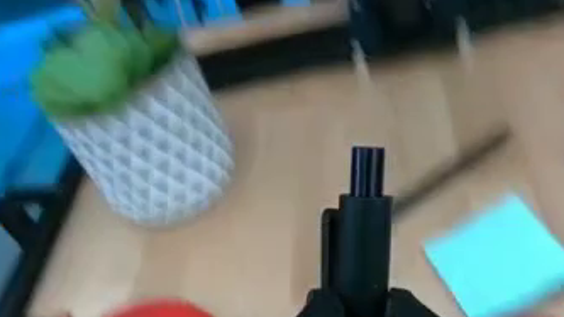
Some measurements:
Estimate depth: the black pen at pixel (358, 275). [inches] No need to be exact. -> Roughly 4 in
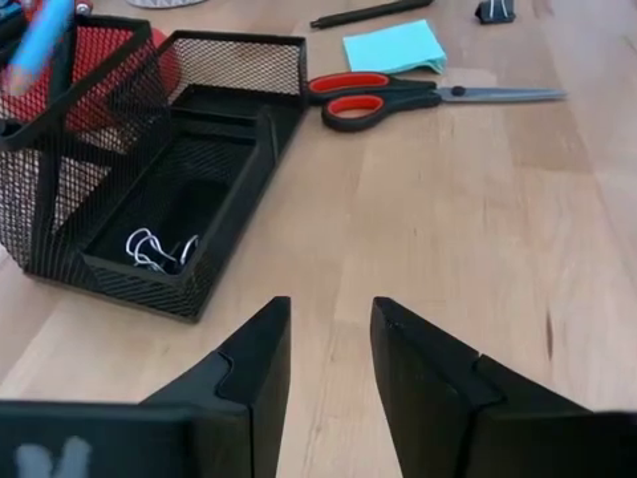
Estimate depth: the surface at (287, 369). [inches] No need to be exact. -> Roughly 4 in
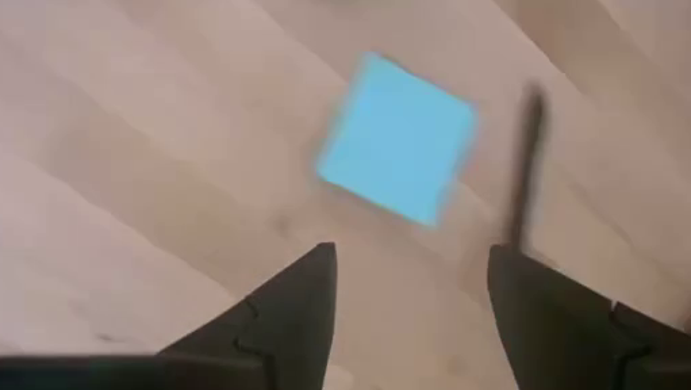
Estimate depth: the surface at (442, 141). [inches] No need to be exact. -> Roughly 10 in
